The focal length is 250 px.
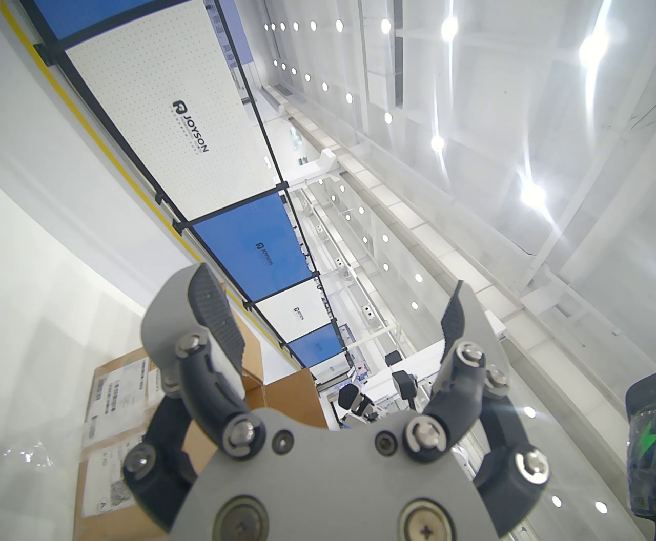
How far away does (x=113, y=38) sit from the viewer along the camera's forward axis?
4.541ft

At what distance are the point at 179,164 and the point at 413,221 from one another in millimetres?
5811

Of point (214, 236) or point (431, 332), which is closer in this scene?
point (214, 236)

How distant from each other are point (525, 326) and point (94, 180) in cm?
686.0

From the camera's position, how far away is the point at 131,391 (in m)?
0.33

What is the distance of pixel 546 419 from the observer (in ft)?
15.02

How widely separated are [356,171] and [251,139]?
607.3cm

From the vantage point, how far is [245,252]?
2.87 m

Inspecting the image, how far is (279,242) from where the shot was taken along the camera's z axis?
9.586 ft

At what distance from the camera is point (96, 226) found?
1.34m

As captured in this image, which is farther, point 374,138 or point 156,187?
point 374,138

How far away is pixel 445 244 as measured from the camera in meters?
6.28

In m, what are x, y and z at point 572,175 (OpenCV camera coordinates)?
(3.707, -1.491, 3.548)

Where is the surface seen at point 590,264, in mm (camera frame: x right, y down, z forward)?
(4211, -109, 3737)

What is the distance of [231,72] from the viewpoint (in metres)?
1.76

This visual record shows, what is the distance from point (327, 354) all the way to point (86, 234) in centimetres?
450.6

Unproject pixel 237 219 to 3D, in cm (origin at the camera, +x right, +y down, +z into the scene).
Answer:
(-101.5, -54.7, 255.2)

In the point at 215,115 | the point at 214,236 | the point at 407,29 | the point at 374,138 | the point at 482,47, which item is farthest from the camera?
the point at 374,138

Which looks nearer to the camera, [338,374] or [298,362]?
[298,362]

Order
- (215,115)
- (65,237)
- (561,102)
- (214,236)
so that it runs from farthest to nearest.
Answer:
(561,102)
(214,236)
(215,115)
(65,237)

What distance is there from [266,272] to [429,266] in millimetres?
4705

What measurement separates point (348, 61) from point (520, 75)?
4.43m

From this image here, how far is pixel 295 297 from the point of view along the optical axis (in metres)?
3.66
